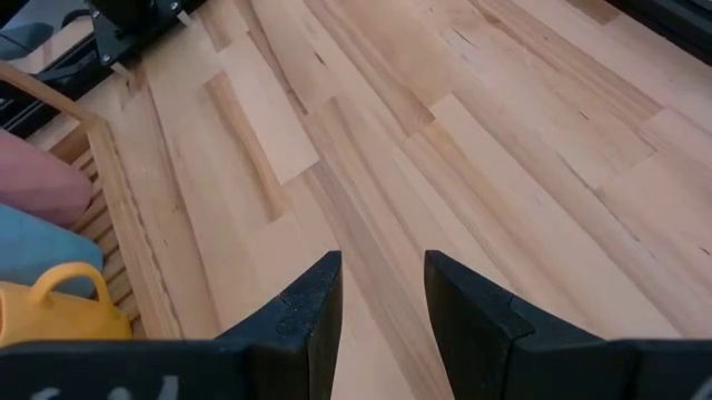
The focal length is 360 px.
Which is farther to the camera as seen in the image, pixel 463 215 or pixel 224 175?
pixel 224 175

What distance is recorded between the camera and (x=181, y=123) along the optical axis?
389mm

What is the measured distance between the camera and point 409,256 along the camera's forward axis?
256mm

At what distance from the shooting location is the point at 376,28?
0.345 metres

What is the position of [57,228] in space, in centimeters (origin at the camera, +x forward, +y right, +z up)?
(30.6, -25.3, -2.2)

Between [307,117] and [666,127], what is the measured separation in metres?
0.266

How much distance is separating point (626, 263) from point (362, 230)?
16.8 cm

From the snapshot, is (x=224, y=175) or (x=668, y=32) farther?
(x=224, y=175)

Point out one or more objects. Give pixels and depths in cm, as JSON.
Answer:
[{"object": "bare table", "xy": [501, 133], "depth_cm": 26.6}]

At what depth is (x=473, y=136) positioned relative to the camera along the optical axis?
273mm

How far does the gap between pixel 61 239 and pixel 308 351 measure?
344 mm

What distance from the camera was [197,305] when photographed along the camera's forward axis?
11.78 inches

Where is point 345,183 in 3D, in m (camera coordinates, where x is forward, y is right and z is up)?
(0.295, -0.007, 0.015)

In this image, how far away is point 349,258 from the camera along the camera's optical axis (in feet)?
0.885

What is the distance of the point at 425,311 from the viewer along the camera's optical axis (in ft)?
0.784

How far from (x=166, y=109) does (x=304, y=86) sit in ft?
0.570

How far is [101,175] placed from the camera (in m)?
0.389

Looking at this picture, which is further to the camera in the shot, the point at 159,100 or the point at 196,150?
the point at 159,100
